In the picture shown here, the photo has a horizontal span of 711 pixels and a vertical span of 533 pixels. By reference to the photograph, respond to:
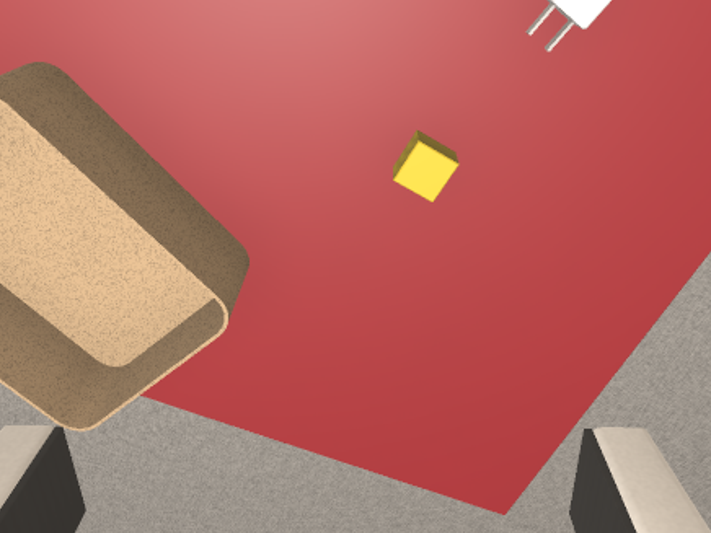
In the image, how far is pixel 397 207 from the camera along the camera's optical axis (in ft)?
1.23

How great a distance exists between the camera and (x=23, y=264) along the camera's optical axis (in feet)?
1.31

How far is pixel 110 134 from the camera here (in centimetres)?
34.2

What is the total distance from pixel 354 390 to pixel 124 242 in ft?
0.58

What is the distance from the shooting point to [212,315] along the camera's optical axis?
1.239 feet

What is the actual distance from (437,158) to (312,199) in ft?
0.26

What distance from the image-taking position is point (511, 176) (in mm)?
361

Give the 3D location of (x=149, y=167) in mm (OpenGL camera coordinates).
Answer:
(-114, 55, -355)

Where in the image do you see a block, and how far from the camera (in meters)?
(424, 167), 0.338 meters

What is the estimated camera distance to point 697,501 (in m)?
1.35

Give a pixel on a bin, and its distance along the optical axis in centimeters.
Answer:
(48, 246), 39.1 centimeters

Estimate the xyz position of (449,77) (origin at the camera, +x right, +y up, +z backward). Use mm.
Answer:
(50, 100, -335)

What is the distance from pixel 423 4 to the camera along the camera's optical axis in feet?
1.04

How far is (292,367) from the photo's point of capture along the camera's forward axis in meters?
0.43
